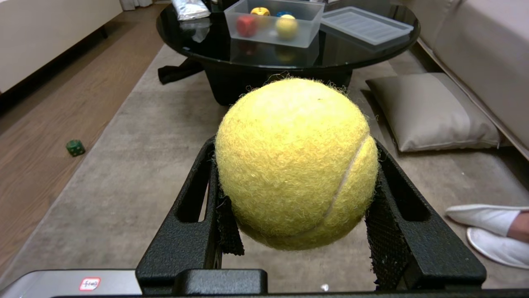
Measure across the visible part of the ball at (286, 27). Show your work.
True size ≈ 5.8 cm
Edges: (275, 27), (297, 27)
Size in the image = 297 - 275 = 22 px
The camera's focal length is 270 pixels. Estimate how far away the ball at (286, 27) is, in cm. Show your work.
Depth = focal length * true size / size in the image = 270 * 5.8 / 22 = 71.2 cm
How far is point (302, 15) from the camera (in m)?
0.821
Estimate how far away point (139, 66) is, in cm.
158.8
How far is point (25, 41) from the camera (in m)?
1.277
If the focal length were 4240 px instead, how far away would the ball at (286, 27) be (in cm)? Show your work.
Depth = focal length * true size / size in the image = 4240 * 5.8 / 22 = 1117.8 cm
